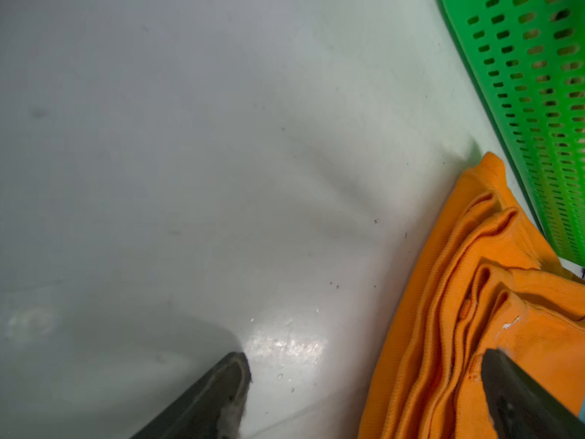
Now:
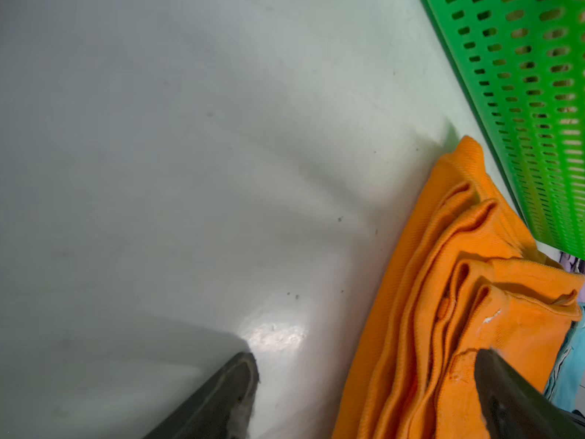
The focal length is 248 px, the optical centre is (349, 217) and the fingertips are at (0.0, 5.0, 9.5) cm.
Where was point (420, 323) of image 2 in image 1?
[445, 318]
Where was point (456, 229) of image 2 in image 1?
[480, 233]
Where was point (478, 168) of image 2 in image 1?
[499, 181]
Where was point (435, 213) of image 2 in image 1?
[460, 219]
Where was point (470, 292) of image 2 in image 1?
[491, 296]
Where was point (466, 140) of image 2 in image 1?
[489, 156]
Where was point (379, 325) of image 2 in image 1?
[408, 318]
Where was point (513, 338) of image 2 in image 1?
[534, 350]
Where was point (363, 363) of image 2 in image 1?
[390, 352]
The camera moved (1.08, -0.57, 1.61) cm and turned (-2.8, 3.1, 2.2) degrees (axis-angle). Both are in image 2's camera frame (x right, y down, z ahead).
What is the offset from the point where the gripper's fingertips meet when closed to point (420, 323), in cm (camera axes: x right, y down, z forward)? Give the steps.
Match in image 1: (445, 318)
Lens distortion: small
With the camera's turn undone = (445, 318) rotated by (2.8, -3.1, -2.2) degrees = (432, 299)
Disparity in y = 299 - 323 = -24 px
Pixels from centre = 299 - 217 = 82 px
Depth = (focal length · move down - pixels from centre · move ahead) / disparity = (248 · (-0.57) - 82 · 1.61) / (-24) = (-141.36 - 132.02) / (-24) = -273.38 / (-24) = 11.4 cm
Right of the camera ≈ 3.3 cm
Down from the camera ≈ 4.6 cm
Offset = (right, down, depth) - fingertips = (3.3, 4.6, 11.4) - (0.0, 5.0, 9.5) = (3.3, -0.4, 1.9) cm
Between the fingers? no
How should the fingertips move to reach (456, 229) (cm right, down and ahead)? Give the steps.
Match in image 1: (480, 233)
Lens distortion: small, but non-square pixels can throw off triangulation
Depth ≈ 12.7 cm
Right of the camera = (x - centre x) · depth / focal length = (456 - 349) · 12.7 / 248 = 5.5 cm
Down from the camera = (y - centre y) · depth / focal length = (229 - 217) · 12.7 / 248 = 0.6 cm
Offset = (right, down, depth) - fingertips = (5.5, 0.6, 12.7) - (0.0, 5.0, 9.5) = (5.5, -4.4, 3.2) cm
Between the fingers? no
